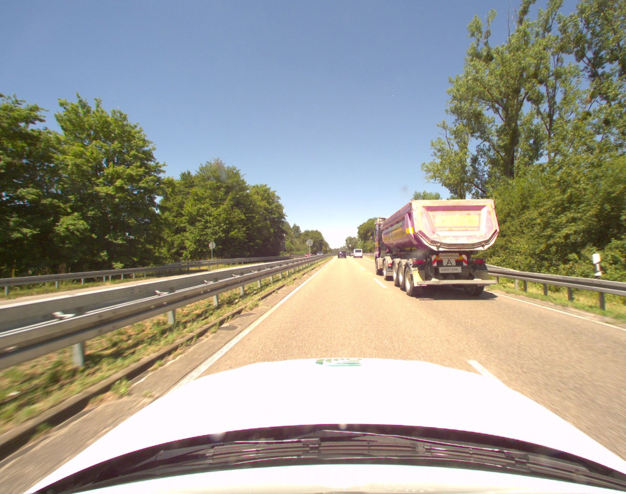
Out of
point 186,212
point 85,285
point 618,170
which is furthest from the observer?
point 186,212

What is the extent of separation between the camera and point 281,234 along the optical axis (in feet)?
231

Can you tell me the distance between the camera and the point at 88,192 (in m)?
18.3

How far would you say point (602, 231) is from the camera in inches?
405

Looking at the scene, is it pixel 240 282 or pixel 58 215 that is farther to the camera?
pixel 58 215

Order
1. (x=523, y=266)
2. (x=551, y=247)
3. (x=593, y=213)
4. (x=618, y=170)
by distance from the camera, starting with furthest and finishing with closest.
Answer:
(x=523, y=266) → (x=551, y=247) → (x=593, y=213) → (x=618, y=170)

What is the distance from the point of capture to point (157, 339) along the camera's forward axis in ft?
15.7

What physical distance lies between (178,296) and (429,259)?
7213 millimetres

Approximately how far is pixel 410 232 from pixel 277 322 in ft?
17.5

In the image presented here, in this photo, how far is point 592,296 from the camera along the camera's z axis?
8.51 meters

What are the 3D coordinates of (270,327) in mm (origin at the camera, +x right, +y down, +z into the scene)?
(-847, 1607, 5900)

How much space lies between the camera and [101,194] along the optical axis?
18.6m

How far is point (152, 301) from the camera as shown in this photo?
228 inches

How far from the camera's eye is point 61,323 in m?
3.34

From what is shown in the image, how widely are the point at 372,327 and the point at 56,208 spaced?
2138 cm

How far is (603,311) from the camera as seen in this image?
618 cm

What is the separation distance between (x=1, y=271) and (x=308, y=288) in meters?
15.8

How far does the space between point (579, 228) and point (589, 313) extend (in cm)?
548

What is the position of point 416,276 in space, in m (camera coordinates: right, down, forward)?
(3.15, 0.87, 8.42)

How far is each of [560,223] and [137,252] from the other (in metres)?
24.8

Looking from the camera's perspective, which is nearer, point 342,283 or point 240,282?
point 240,282

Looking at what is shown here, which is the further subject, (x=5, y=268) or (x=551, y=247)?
(x=5, y=268)

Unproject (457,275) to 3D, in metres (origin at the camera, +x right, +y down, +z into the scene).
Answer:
(5.08, 1.00, 9.69)
